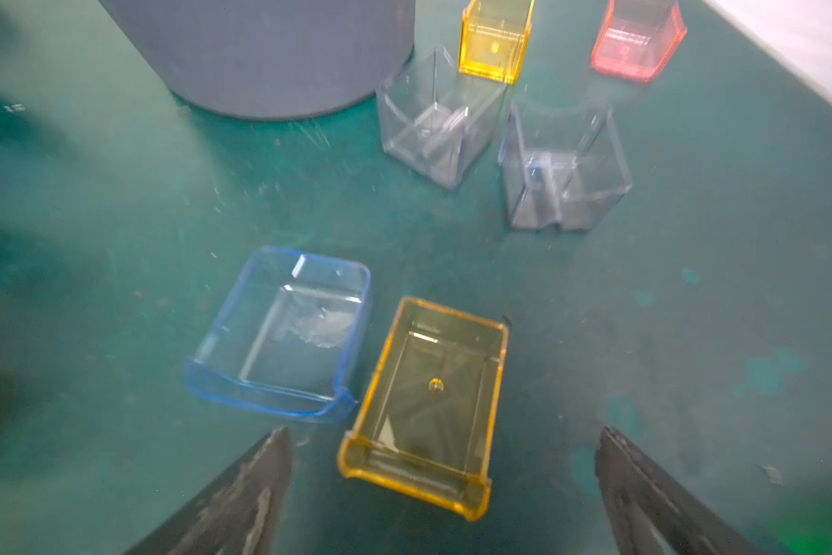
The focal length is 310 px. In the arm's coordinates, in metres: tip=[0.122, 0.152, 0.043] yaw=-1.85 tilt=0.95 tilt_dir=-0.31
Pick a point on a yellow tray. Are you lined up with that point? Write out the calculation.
Yellow tray: pixel (417, 441)
Going straight down, the gripper lands at: (437, 446)
Error right in the image ≈ -0.009 m
Error up in the image ≈ 0.002 m
Image right, in the arm's axes = (cos(yaw), sin(yaw)) = (cos(-1.85), sin(-1.85)) = (-0.276, -0.961)
Image up, in the arm's axes = (-sin(yaw), cos(yaw)) = (0.961, -0.276)
Move = error right × image right + error up × image up = -0.009 × (-0.276, -0.961) + 0.002 × (0.961, -0.276) = (0.004, 0.008) m
New position = tip + move = (0.122, 0.152) + (0.004, 0.008) = (0.126, 0.160) m
Length of the move = √(0.004² + 0.008²) = 0.009 m
Lined up (within 0.02 m)? 0.009 < 0.02, so yes
